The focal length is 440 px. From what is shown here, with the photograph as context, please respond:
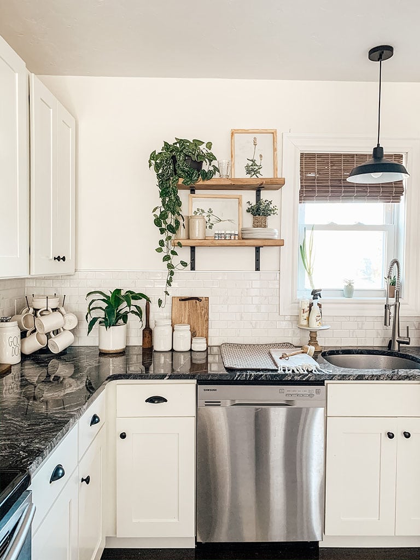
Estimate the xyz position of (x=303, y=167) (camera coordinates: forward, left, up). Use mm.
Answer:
(2852, -614, 739)

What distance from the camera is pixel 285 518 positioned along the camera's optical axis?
2.19m

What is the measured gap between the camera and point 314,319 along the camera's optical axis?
2682 mm

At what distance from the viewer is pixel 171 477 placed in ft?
7.14

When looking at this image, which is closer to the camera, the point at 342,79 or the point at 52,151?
the point at 52,151

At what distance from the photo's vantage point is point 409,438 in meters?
2.20

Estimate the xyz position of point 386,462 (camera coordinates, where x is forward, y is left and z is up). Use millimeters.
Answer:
(2199, -893, -920)

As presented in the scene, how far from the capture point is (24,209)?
1936 millimetres

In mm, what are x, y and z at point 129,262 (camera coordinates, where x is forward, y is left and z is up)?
(2807, 516, 111)

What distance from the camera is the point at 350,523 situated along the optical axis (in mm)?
2217

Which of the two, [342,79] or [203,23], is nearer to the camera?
[203,23]

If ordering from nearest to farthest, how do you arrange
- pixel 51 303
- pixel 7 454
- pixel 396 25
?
pixel 7 454, pixel 396 25, pixel 51 303

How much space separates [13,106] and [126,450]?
1655 millimetres

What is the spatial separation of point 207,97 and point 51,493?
7.77 feet

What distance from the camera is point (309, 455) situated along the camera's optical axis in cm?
217

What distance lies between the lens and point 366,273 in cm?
296

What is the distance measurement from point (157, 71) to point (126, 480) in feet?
7.66

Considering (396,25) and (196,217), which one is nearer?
(396,25)

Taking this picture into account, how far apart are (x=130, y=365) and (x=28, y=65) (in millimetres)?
1892

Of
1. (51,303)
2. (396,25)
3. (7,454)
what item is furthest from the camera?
(51,303)

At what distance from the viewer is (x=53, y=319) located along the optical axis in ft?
8.23

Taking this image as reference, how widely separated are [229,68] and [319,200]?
993 mm

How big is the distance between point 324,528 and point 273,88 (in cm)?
256
